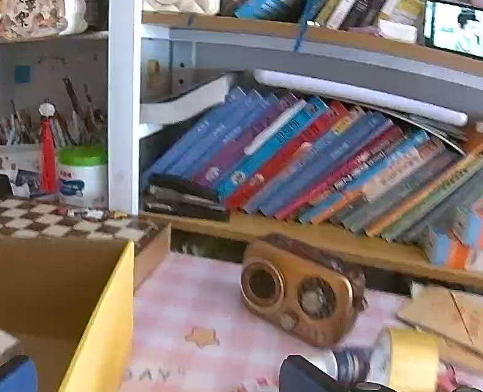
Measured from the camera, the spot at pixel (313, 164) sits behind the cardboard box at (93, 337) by 41 cm.
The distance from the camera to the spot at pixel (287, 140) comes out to 68 cm.
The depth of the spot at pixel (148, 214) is 67 cm.
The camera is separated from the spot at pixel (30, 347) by 40 cm.
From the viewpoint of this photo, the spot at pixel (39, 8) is 58 cm away.
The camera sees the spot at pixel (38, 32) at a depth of 59 cm.
